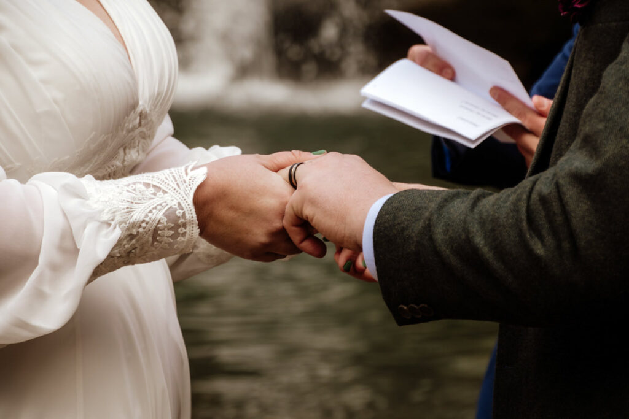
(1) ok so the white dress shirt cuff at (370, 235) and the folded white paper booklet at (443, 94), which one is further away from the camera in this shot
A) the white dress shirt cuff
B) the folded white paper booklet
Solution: B
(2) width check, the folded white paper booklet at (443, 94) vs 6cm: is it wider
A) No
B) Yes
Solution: B
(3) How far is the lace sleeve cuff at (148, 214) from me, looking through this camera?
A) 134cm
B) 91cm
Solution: B
